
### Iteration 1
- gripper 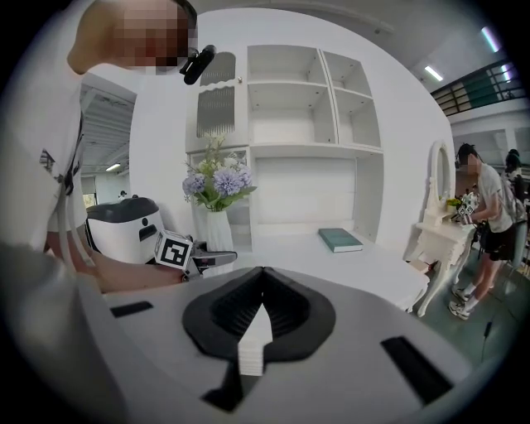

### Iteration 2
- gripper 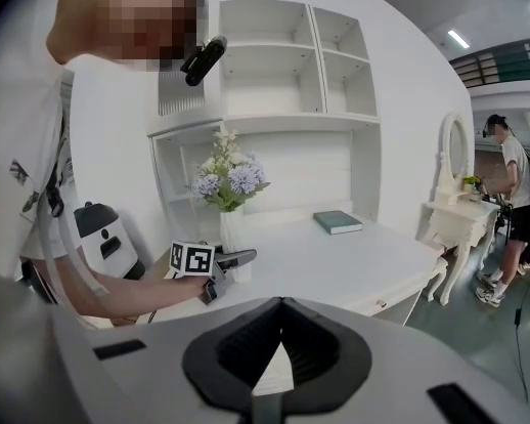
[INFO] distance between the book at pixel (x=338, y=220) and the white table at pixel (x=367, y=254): 262 mm
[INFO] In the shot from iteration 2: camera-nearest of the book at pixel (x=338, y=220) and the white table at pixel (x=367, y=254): the white table
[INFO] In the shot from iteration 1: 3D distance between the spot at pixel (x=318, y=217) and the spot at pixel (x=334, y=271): 435 mm
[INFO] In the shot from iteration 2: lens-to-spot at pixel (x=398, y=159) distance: 812 mm
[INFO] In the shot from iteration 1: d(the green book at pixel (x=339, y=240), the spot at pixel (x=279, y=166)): 554 mm
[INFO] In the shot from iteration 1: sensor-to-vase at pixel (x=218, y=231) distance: 281 mm
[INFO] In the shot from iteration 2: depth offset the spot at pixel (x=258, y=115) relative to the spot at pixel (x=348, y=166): -326 mm
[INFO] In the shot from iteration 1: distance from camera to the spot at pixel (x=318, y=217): 816 mm
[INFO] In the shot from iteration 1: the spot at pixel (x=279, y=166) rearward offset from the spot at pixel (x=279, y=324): 679 mm
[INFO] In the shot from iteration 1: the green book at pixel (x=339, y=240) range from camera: 601 mm
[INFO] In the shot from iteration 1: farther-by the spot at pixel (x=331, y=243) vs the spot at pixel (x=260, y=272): 486 mm
